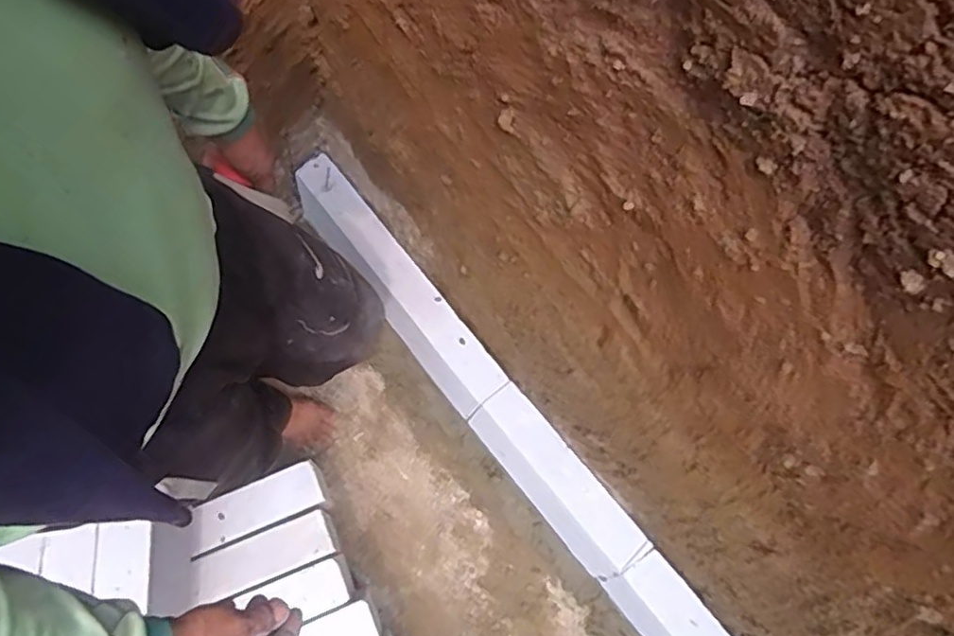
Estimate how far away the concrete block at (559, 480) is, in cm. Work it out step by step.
Endpoints: (486, 401), (627, 565)
Real size ≈ 40.9 cm
Apparent size = √((627 − 486)² + (565 − 401)²) = 216 px
Focal length ≈ 640 px
Distance from the camera = focal length × real size ÷ apparent size = 640 × 40.9 ÷ 216 = 121.2 cm
